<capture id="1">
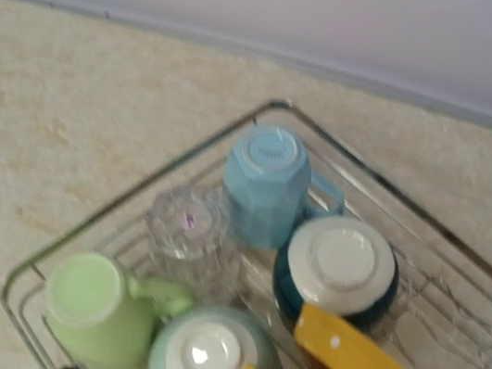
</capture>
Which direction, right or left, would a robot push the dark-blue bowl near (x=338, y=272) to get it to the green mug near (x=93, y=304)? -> Left
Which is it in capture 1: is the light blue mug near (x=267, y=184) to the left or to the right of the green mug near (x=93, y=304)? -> Right
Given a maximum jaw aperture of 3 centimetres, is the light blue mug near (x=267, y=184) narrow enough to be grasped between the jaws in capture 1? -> No
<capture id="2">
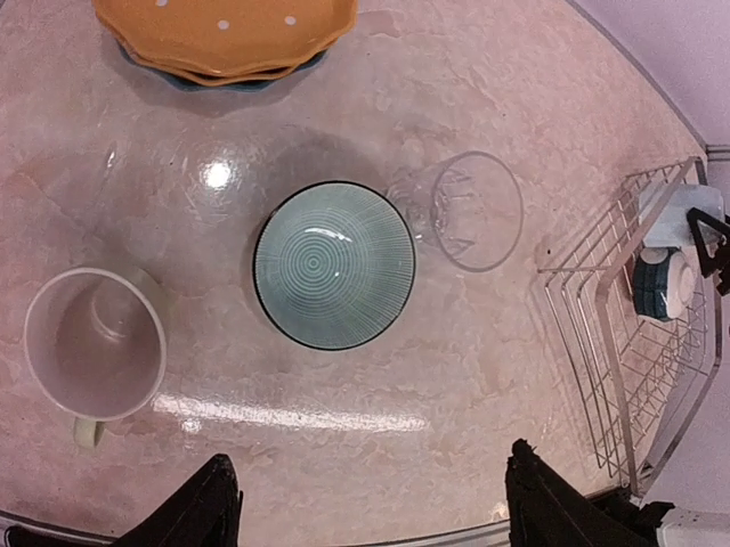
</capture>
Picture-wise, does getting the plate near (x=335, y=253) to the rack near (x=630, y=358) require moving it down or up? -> Down
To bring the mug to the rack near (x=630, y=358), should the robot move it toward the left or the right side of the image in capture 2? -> Right
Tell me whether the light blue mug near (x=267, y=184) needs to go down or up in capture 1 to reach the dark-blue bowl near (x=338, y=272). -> Down
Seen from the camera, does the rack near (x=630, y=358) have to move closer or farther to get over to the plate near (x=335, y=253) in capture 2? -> Closer
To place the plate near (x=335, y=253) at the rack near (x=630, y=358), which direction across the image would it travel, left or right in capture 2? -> Right
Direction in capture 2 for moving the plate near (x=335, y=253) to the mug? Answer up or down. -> Down
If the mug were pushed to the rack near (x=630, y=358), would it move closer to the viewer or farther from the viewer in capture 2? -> Farther
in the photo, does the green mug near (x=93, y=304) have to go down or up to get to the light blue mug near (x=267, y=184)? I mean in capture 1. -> Up
